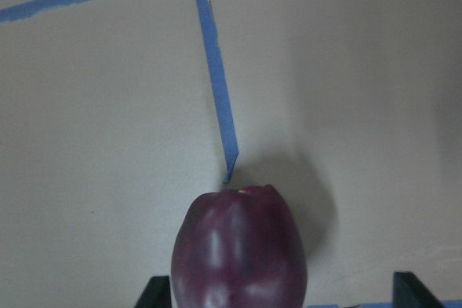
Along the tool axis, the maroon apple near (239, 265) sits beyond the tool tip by 31 millimetres.
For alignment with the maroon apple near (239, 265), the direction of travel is left.
